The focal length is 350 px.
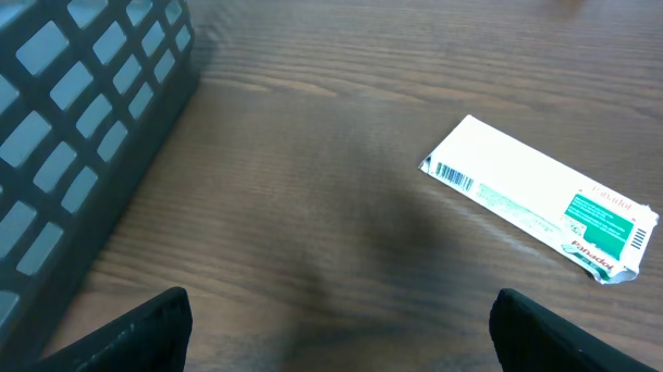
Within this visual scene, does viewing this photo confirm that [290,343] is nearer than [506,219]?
Yes

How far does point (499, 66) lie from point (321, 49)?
0.526 feet

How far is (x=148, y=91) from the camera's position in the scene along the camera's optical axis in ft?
0.79

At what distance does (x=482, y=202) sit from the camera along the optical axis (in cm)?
22.7

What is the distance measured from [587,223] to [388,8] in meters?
0.28

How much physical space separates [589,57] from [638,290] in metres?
0.21

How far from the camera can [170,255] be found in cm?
22.8

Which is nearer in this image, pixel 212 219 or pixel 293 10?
pixel 212 219

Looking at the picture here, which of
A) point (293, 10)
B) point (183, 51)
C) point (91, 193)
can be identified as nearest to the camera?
point (91, 193)

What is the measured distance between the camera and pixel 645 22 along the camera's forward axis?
0.33 meters

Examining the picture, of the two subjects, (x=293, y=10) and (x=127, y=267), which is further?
(x=293, y=10)

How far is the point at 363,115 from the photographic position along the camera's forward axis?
0.930 ft

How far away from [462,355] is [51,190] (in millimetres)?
230

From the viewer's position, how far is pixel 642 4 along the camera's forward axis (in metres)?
0.34

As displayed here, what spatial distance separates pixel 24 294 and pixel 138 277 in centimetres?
5.6

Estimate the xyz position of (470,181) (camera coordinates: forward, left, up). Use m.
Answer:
(0.223, -0.089, 0.003)

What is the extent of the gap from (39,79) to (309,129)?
0.17 meters

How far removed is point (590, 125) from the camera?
266 millimetres

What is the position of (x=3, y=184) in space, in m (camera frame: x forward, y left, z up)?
(0.155, 0.143, 0.001)

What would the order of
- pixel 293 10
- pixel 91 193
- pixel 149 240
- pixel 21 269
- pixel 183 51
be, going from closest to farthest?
pixel 21 269, pixel 91 193, pixel 149 240, pixel 183 51, pixel 293 10

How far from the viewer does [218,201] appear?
248mm

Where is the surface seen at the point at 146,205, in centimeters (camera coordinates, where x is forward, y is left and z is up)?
(25.0, 13.0, -1.3)

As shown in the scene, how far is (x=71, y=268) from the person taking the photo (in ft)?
0.68
